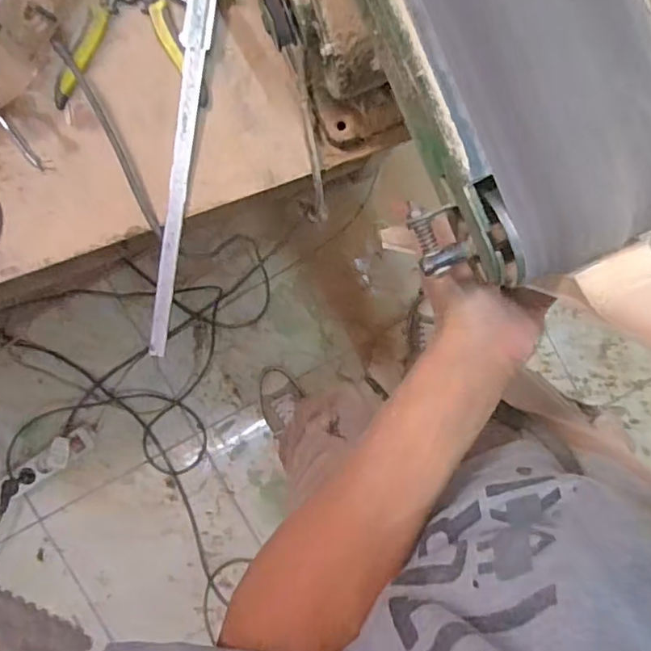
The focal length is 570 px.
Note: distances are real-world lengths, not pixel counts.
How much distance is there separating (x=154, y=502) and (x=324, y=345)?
0.52 meters

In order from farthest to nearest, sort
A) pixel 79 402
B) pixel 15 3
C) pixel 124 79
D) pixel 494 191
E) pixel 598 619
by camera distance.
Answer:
pixel 79 402 > pixel 124 79 > pixel 15 3 > pixel 494 191 > pixel 598 619

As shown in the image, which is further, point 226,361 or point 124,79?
point 226,361

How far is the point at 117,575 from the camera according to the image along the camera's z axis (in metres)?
1.36

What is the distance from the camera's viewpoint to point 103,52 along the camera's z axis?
52.3cm

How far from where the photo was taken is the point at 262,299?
1.27 m

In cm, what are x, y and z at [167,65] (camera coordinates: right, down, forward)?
(-15.3, -25.2, 53.6)

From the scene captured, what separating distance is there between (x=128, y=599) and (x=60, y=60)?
124.1cm

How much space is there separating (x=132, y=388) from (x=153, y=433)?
11.0cm

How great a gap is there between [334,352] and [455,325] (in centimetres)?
91.1

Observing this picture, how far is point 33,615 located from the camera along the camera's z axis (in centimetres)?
133.9

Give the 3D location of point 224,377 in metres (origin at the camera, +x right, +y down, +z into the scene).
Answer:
(-0.224, 0.114, 1.279)

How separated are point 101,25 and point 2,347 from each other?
0.93 m

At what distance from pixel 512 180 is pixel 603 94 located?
60mm

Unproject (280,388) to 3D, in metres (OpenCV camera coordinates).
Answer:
(-0.098, 0.134, 1.252)

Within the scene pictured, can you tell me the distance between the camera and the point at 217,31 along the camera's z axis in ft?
1.72

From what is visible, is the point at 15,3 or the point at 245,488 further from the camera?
the point at 245,488

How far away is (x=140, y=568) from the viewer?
136.5 centimetres

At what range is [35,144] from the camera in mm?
529

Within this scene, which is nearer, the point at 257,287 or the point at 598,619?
the point at 598,619

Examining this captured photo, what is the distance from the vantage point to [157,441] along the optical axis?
1.29m

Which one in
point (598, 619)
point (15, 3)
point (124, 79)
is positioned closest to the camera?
point (598, 619)

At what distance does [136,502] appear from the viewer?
1.31 m
